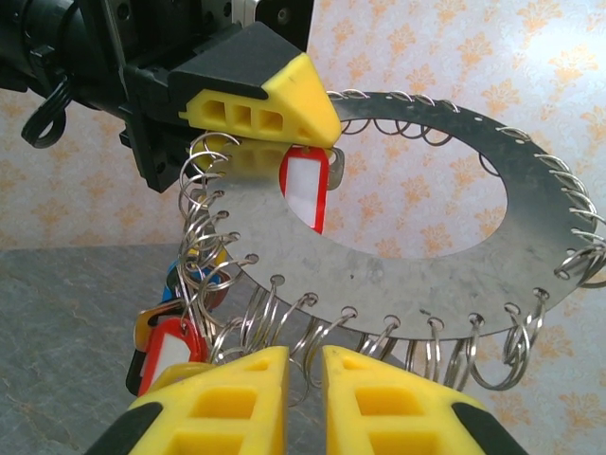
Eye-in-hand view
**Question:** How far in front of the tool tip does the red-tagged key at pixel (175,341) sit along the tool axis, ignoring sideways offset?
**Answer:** 2.8 cm

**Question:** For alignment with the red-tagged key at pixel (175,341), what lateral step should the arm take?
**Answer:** left 4.6 cm

